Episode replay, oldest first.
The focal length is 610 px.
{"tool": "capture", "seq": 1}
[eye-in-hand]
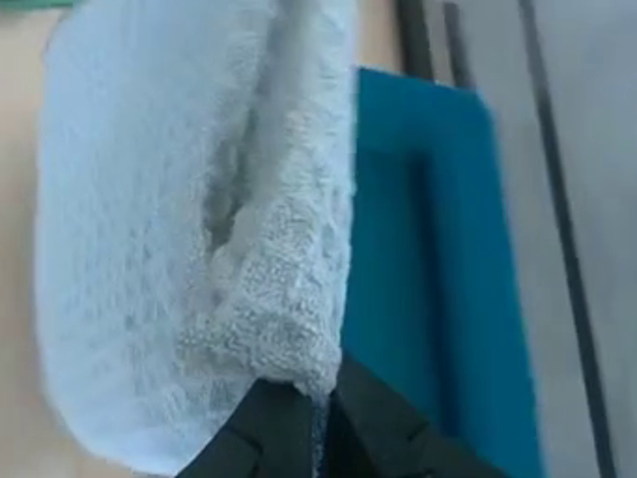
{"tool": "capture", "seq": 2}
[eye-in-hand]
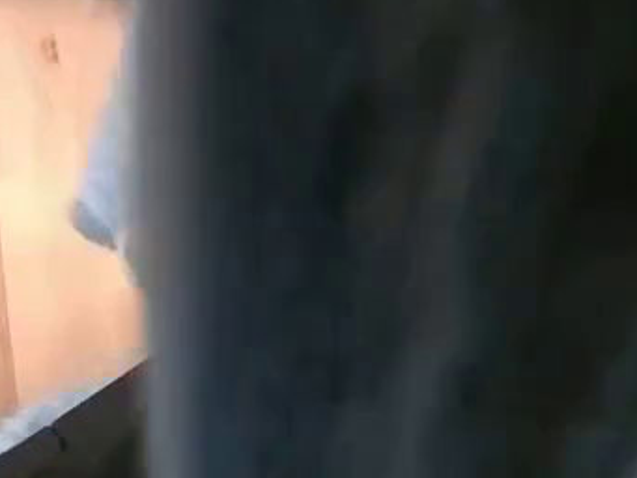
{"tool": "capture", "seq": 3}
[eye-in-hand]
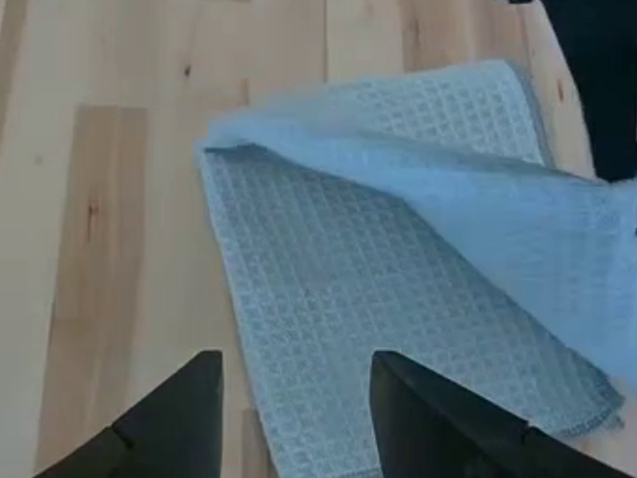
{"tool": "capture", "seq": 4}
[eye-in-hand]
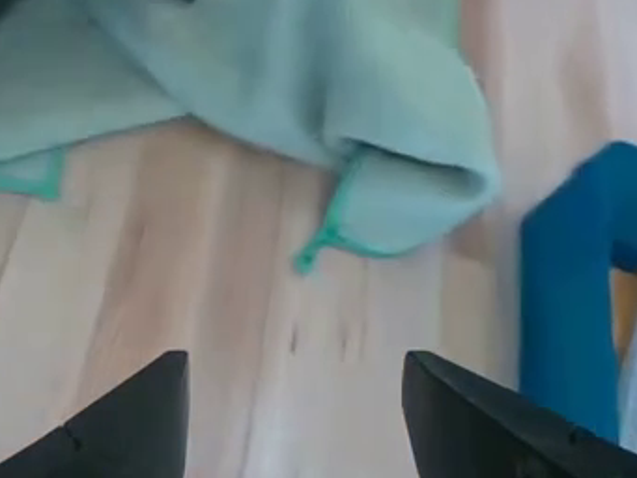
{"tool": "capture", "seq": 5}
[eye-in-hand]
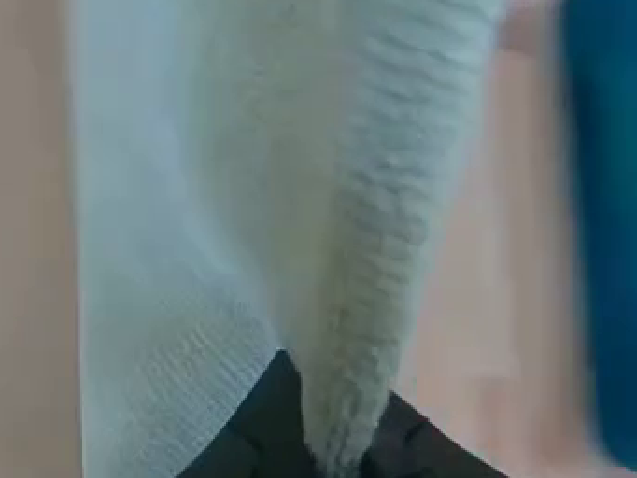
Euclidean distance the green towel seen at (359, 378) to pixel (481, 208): 19.0 cm
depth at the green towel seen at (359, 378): 8.7 cm
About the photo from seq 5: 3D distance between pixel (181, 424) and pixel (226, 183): 6.8 cm
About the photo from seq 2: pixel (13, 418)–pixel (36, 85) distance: 20.5 cm
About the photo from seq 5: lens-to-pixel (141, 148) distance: 17.6 cm
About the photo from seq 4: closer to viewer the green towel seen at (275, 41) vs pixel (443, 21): The green towel seen at (275, 41)
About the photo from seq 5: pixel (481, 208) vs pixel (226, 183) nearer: Pixel (226, 183)
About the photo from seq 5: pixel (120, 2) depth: 18.4 cm
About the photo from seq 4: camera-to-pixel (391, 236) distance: 33.3 cm
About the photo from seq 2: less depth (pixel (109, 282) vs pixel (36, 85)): Pixel (109, 282)
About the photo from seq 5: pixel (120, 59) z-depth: 18.1 cm
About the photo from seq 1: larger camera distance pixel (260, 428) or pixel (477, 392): Pixel (477, 392)
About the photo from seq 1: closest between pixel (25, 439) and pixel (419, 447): Pixel (419, 447)
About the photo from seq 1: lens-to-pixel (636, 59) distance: 240.5 cm
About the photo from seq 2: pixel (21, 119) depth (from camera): 31.1 cm
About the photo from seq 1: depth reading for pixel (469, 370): 37.5 cm
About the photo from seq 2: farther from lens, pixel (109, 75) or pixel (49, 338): Pixel (109, 75)
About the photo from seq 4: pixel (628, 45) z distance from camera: 50.4 cm
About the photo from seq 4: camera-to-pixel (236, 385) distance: 27.3 cm
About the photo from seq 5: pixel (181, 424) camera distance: 16.3 cm
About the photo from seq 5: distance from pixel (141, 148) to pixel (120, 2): 4.8 cm
